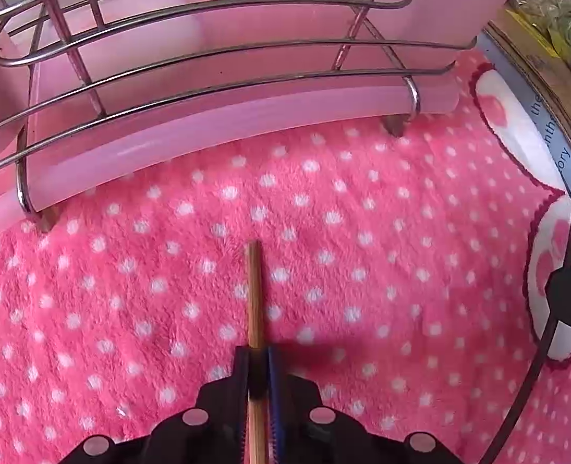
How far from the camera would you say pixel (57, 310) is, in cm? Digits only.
10.8
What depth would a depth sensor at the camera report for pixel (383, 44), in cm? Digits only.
11.1
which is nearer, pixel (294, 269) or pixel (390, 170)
pixel (294, 269)
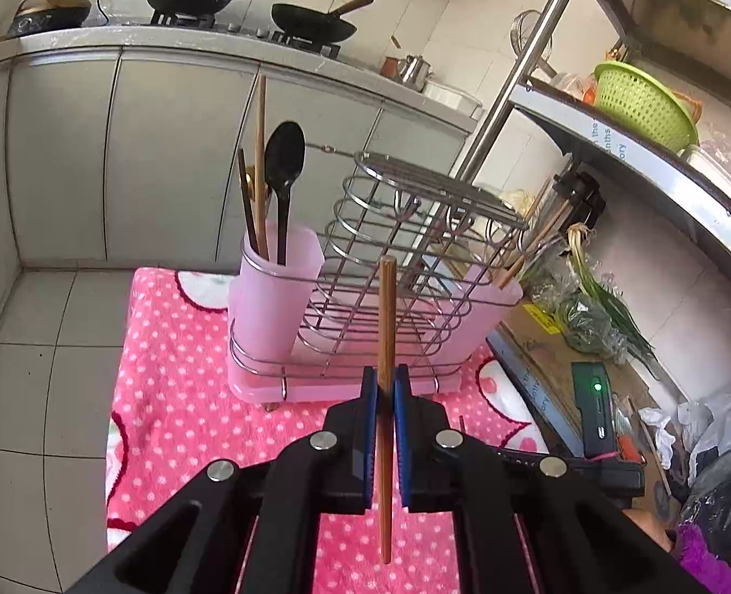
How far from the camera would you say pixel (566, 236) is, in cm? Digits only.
61.2
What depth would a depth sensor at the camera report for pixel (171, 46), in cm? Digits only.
53.1
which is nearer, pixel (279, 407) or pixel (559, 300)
pixel (279, 407)
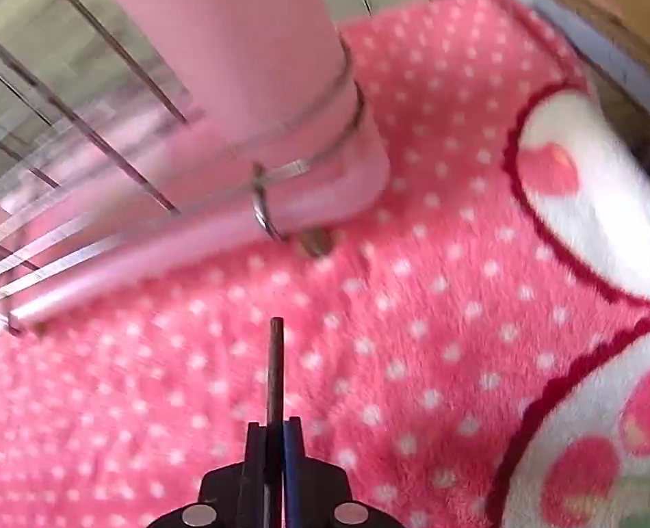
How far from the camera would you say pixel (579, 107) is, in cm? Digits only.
16.7
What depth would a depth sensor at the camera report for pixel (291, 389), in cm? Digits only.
15.7
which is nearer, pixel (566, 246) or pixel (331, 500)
pixel (331, 500)
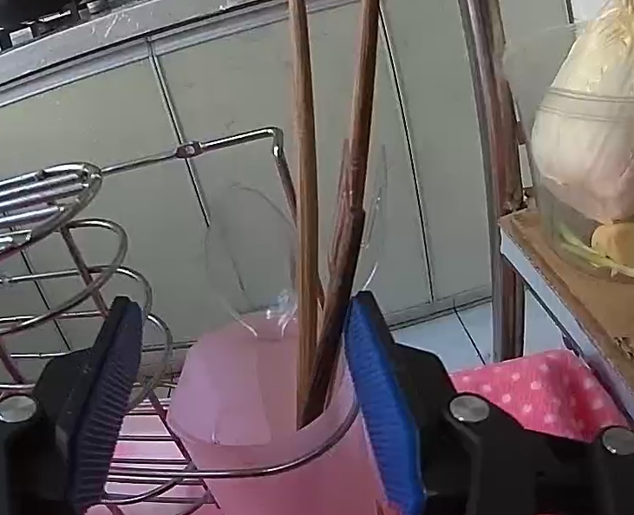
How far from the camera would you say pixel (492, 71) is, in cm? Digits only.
43.0
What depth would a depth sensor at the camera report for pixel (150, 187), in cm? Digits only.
92.9
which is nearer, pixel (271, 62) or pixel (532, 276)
pixel (532, 276)
